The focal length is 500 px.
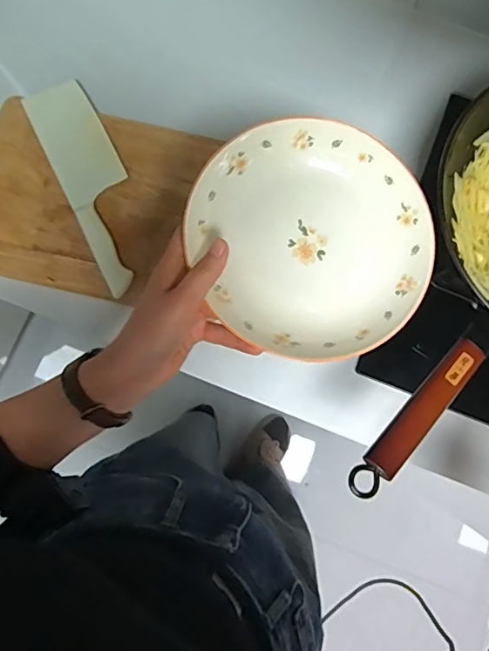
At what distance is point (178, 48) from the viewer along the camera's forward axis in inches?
47.76

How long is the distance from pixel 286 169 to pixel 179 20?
968 mm

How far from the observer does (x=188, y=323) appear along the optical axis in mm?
382

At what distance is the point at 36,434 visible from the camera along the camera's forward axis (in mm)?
394

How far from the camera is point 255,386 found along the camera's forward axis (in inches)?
26.02

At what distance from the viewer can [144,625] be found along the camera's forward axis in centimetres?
41.7

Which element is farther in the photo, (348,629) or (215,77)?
(215,77)

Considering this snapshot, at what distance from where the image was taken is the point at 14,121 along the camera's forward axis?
0.678 m

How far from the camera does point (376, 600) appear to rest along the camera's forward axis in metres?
0.762

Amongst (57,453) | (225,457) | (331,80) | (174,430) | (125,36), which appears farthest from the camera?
(225,457)

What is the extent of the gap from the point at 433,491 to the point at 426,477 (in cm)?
4.3

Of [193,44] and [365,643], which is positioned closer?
[365,643]

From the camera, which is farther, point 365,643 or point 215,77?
point 215,77

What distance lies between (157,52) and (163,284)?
3.442 ft

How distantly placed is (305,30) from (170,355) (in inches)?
44.27

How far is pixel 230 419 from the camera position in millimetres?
1616

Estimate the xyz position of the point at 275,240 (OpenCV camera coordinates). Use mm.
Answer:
(28, -77, 440)

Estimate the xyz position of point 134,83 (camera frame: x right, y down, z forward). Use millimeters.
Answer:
(-286, -630, 1260)

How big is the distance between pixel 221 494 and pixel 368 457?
0.634 feet

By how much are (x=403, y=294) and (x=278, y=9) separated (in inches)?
40.83

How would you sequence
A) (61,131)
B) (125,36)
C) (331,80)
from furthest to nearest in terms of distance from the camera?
(331,80), (125,36), (61,131)

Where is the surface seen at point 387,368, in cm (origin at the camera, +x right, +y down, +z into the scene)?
(18.6, 5.4, 65.3)

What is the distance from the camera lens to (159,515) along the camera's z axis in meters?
0.499
